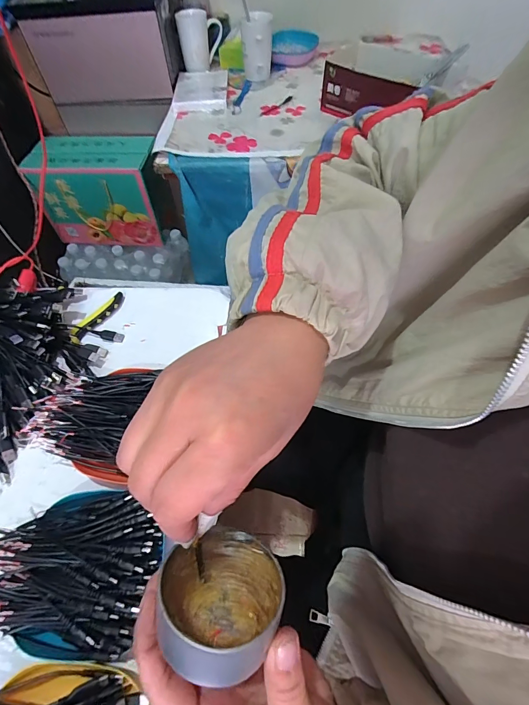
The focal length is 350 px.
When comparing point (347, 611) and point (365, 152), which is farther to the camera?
point (347, 611)

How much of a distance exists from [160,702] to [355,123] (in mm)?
401

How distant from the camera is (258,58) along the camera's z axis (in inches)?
32.63

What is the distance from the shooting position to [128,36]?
0.718 metres

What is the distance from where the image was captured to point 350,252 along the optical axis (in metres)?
0.203

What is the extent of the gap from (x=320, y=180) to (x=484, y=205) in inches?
4.15

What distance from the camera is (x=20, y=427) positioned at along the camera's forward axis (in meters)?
0.422

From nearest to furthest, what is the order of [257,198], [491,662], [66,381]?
[491,662] < [66,381] < [257,198]

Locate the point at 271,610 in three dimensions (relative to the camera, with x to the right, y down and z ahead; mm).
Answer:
(3, 136, 188)

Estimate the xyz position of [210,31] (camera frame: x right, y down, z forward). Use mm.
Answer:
(-137, -808, 878)

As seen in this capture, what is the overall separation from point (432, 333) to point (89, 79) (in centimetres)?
96.2

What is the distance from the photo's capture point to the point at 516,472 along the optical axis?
197 millimetres

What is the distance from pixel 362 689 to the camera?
251 millimetres

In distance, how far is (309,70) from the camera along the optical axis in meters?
0.900

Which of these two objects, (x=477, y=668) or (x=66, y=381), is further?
(x=66, y=381)

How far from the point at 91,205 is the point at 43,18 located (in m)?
0.364

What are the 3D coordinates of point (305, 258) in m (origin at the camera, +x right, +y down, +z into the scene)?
(0.022, -0.053, 0.199)

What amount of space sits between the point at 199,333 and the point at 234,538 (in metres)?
0.333

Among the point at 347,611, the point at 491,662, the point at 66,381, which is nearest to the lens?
the point at 491,662

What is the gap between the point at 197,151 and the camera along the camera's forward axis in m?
0.726

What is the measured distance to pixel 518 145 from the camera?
0.632 ft

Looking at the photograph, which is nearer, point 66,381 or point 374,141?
point 374,141

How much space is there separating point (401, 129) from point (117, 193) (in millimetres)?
816
